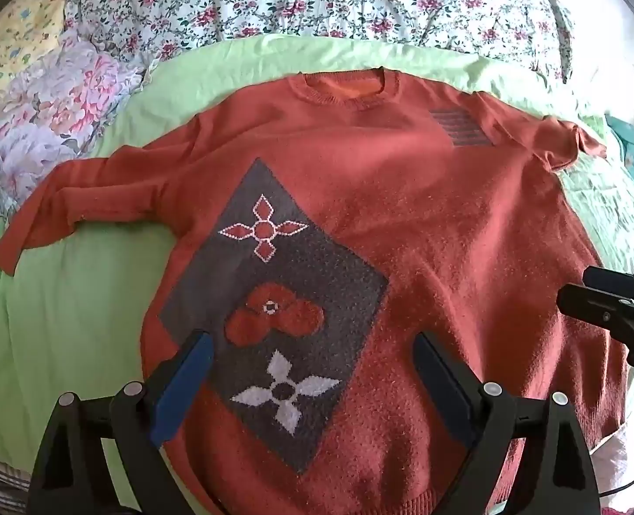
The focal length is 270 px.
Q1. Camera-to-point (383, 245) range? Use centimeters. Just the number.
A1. 18.2

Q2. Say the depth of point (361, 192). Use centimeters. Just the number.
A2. 20.4

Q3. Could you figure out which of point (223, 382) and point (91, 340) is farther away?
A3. point (91, 340)

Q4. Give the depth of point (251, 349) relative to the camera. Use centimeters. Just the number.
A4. 14.9

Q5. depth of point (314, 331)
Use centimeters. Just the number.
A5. 15.3

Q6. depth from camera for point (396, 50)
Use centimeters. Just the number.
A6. 38.4

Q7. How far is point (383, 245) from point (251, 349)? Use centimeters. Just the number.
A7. 11.0

